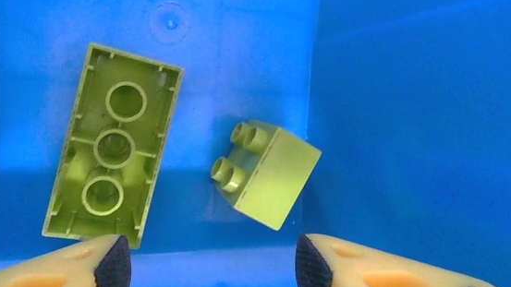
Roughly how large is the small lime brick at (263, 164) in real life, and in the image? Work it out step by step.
Actual span ≈ 3.2 cm
Endpoints: (238, 211), (284, 129)
Span in pixels = √((284 - 238)² + (211 - 129)²) = 94 px
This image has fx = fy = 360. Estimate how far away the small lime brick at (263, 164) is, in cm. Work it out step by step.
Distance from the camera = focal length × actual span / span in pixels = 360 × 3.2 / 94 = 12.3 cm
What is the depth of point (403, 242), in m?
0.11
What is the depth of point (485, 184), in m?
0.09
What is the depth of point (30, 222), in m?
0.13
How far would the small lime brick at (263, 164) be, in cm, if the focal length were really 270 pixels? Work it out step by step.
Distance from the camera = focal length × actual span / span in pixels = 270 × 3.2 / 94 = 9.2 cm
